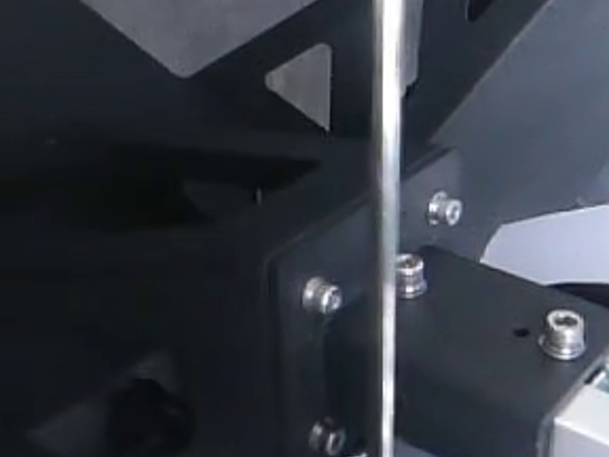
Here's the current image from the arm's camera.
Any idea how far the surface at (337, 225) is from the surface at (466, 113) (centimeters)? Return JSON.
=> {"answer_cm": 19.3}
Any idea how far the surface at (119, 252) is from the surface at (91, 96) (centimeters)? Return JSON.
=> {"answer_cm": 21.8}
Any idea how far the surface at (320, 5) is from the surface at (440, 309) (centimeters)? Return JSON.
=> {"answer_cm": 25.9}
